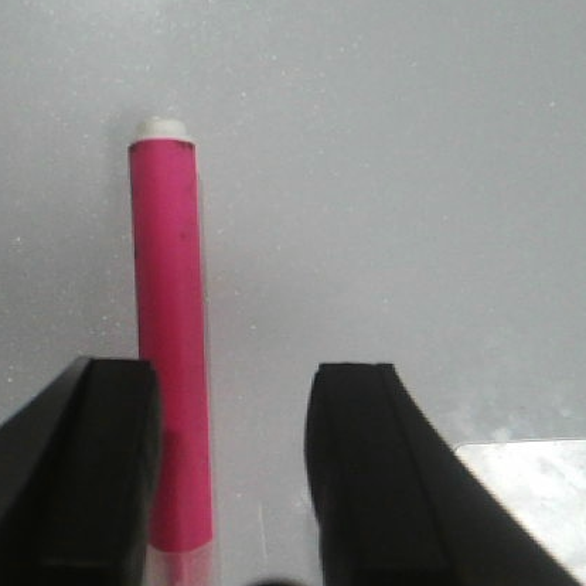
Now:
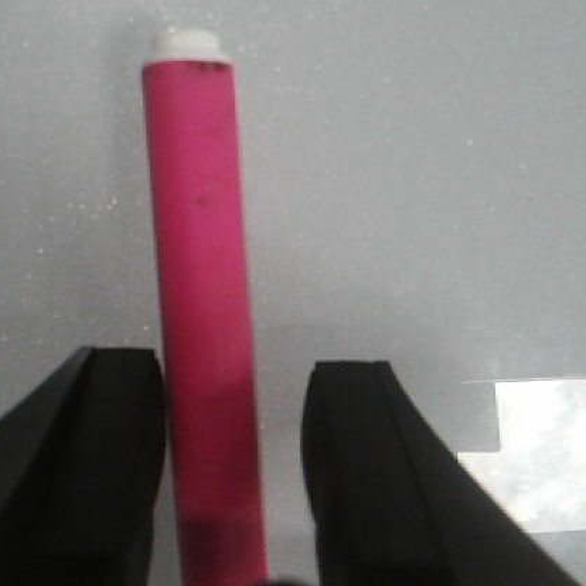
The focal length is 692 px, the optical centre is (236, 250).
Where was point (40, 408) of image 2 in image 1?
on the gripper
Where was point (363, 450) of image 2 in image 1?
on the gripper
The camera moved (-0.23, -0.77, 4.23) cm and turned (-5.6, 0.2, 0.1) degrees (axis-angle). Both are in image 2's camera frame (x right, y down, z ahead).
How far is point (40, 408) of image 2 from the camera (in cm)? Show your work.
Match in image 1: it moves with the camera, so can't triangulate
Depth by eye: about 9.2 cm
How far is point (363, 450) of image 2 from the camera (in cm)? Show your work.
Match in image 1: it moves with the camera, so can't triangulate
Depth by eye: about 9.0 cm
